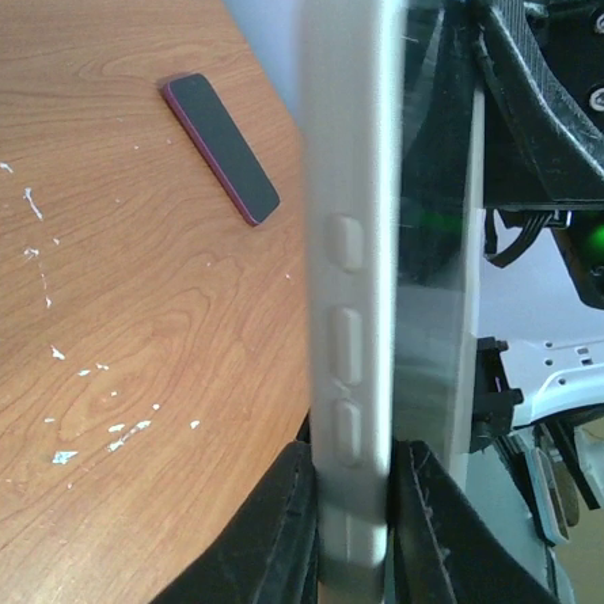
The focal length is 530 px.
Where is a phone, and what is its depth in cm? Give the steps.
Location: (193, 101)
Edges: (178, 77), (269, 215)
Size in the image = √((269 − 178)² + (215 − 77)²) = 165 px
Actual size ≈ 14.8 cm
Distance from the camera = focal length × actual size ÷ size in the image = 530 × 14.8 ÷ 165 = 47.5 cm
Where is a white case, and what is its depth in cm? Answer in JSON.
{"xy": [353, 26], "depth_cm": 6.1}
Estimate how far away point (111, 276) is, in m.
0.334
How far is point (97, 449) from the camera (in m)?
0.280
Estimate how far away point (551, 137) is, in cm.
12.8
